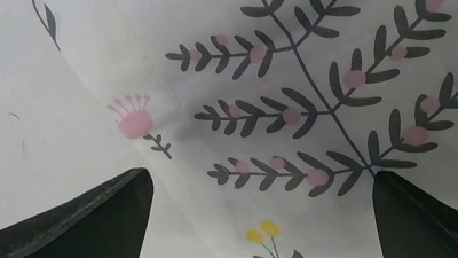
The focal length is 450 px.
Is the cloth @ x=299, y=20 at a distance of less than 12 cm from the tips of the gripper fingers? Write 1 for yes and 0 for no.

1

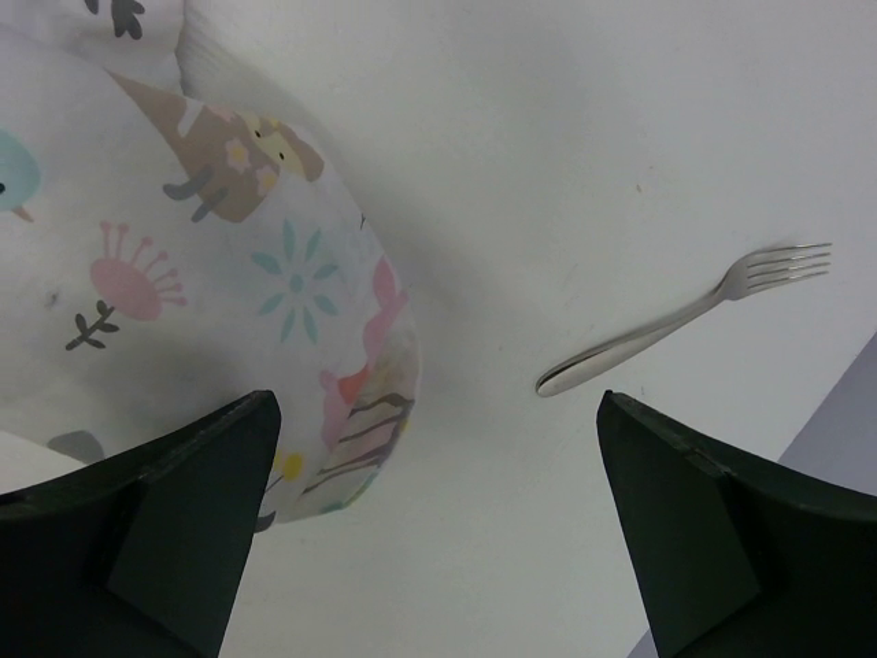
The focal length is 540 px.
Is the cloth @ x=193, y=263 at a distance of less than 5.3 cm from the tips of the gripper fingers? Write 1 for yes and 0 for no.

0

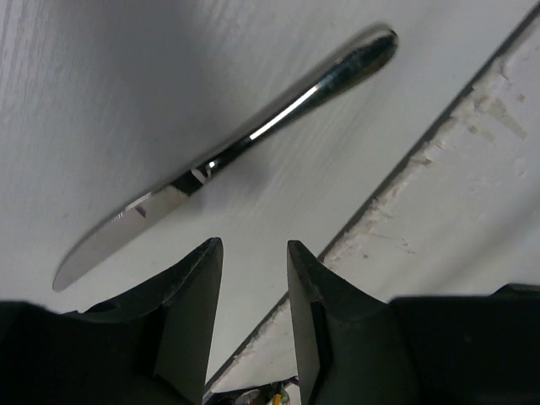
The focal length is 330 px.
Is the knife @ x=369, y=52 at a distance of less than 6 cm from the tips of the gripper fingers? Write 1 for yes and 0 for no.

0

